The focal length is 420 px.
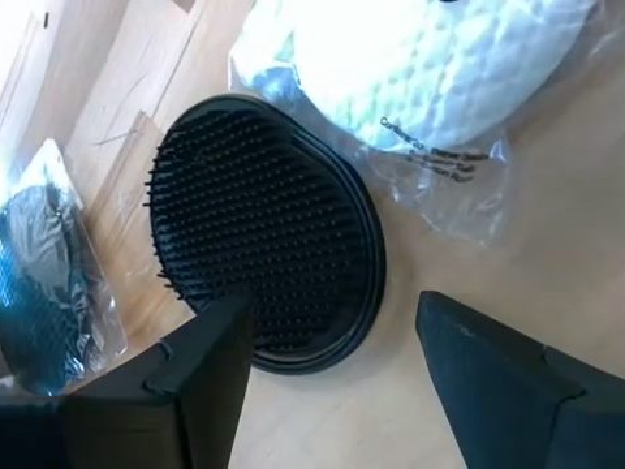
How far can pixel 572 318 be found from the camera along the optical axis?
8.9 cm

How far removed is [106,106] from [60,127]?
0.112 feet

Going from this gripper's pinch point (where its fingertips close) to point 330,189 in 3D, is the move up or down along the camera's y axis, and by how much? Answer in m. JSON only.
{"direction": "up", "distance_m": 0.032}

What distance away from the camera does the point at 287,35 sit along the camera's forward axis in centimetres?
9.6

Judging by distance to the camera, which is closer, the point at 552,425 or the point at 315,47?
the point at 552,425

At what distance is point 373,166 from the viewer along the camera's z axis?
109 millimetres

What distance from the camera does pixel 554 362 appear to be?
6.8 cm

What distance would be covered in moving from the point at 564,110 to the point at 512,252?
3.1cm

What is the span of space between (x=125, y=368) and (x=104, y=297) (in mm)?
121

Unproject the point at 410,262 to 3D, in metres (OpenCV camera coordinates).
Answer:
(0.024, 0.007, 0.106)

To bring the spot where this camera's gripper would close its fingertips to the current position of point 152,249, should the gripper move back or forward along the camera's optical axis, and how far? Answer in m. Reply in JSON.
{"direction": "forward", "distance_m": 0.044}

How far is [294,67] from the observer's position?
98 mm

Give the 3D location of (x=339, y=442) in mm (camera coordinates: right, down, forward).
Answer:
(7, 58, 117)

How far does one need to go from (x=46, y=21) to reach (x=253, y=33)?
14.0 centimetres

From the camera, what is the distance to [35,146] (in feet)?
0.633

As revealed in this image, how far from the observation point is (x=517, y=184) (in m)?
0.094

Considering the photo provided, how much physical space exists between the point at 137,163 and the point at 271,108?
0.068 meters

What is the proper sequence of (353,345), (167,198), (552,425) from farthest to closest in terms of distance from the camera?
(167,198) > (353,345) > (552,425)

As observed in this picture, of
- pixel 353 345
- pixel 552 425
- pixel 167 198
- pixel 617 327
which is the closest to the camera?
pixel 552 425

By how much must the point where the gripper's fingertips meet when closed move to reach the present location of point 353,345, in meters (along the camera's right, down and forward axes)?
(0.005, 0.009, 0.001)

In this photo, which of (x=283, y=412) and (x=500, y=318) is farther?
(x=283, y=412)

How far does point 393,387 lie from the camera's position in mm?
109

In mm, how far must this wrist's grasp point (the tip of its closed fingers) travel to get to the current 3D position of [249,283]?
31

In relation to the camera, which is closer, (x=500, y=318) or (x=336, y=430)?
(x=500, y=318)

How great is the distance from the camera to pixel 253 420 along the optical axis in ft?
0.435

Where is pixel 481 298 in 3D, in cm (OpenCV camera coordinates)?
(3.9, 1.5, 9.8)

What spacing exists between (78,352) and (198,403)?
0.474 feet
